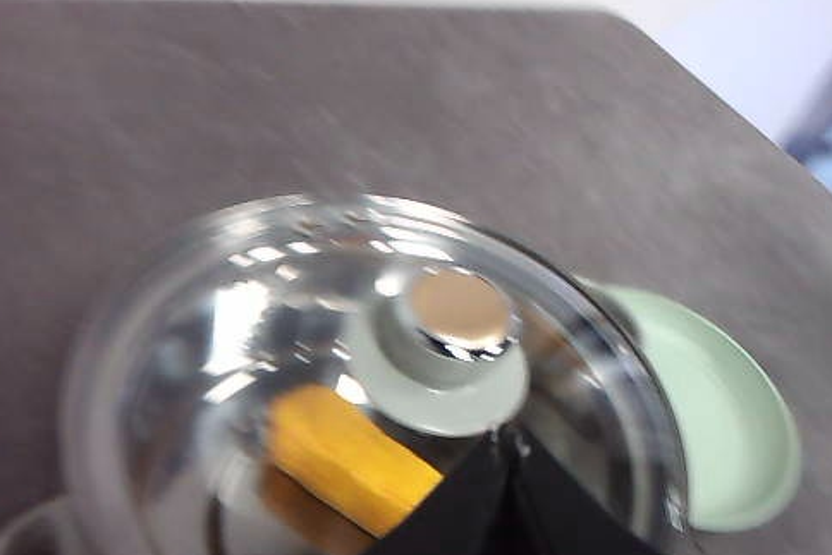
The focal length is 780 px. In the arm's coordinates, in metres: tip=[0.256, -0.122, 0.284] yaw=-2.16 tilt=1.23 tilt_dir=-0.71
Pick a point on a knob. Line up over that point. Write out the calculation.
Knob: at (447, 330)
Where the gripper would land: below the picture
Gap right in the picture ≈ 0.004 m
Gap up in the picture ≈ 0.105 m
Picture right, in the arm's axes = (cos(yaw), sin(yaw)) = (cos(-2.16), sin(-2.16)) = (-0.556, -0.831)
Picture up, in the arm's axes = (-sin(yaw), cos(yaw)) = (0.831, -0.556)
Move = gap right × picture right + gap up × picture up = 0.004 × (-0.556, -0.831) + 0.105 × (0.831, -0.556) = (0.085, -0.062) m
Goal = tip + move = (0.256, -0.122) + (0.085, -0.062) = (0.341, -0.184) m
Length of the move = √(0.085² + (-0.062)²) = 0.105 m
Lined up before moving (within 0.02 m)? 0.105 ≥ 0.02, so no
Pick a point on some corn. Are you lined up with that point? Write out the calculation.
Corn: at (349, 456)
Where the gripper would land: below the picture
Gap right in the picture ≈ -0.014 m
Gap up in the picture ≈ 0.107 m
Picture right, in the arm's axes = (cos(yaw), sin(yaw)) = (cos(-2.16), sin(-2.16)) = (-0.556, -0.831)
Picture up, in the arm's axes = (-sin(yaw), cos(yaw)) = (0.831, -0.556)
Move = gap right × picture right + gap up × picture up = -0.014 × (-0.556, -0.831) + 0.107 × (0.831, -0.556) = (0.097, -0.048) m
Goal = tip + move = (0.256, -0.122) + (0.097, -0.048) = (0.353, -0.170) m
Length of the move = √(0.097² + (-0.048)²) = 0.108 m
Lined up (within 0.02 m)? 0.108 ≥ 0.02, so no
